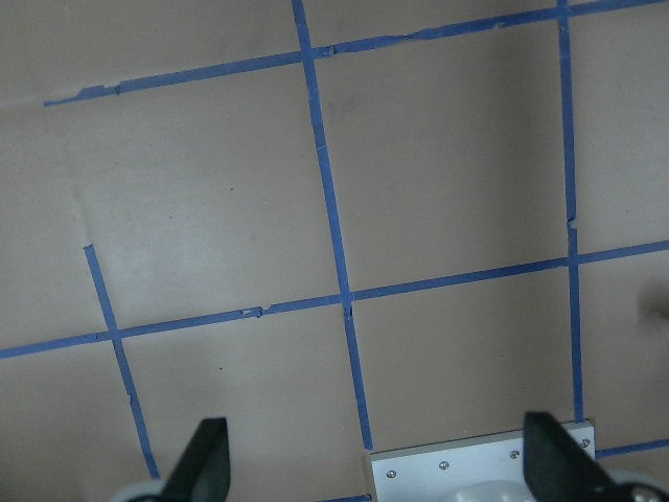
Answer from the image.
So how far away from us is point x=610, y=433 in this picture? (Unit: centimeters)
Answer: 55.6 cm or so.
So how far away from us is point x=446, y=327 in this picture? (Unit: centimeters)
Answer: 51.9 cm or so.
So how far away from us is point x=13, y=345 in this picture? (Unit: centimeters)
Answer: 51.2 cm or so.
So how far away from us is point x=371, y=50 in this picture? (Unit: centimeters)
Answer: 44.9 cm or so.
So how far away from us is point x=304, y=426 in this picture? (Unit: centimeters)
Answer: 54.5 cm or so.
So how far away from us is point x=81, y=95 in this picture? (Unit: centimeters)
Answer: 45.2 cm or so.
